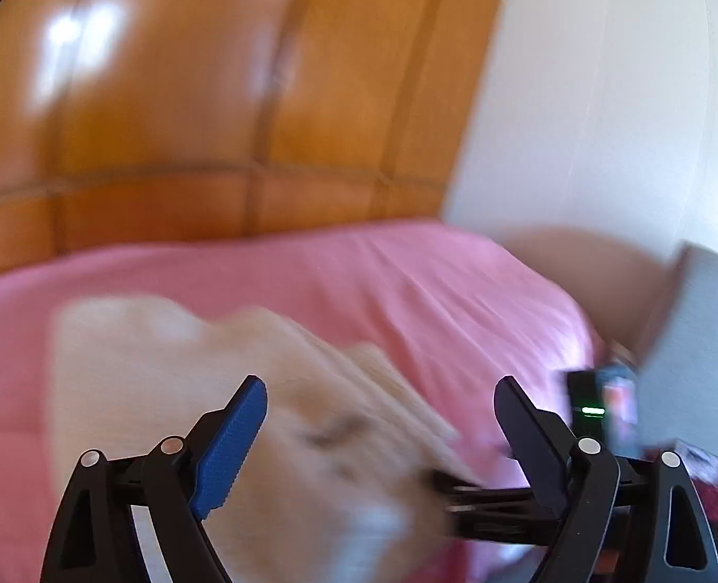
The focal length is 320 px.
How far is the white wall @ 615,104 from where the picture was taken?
61.6 cm
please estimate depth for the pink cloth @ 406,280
56.0 cm
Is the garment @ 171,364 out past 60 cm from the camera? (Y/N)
N
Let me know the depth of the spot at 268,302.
40.7 cm
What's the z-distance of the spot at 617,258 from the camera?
75.3 cm
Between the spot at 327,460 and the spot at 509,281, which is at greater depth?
The spot at 509,281
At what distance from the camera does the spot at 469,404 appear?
30.5 cm
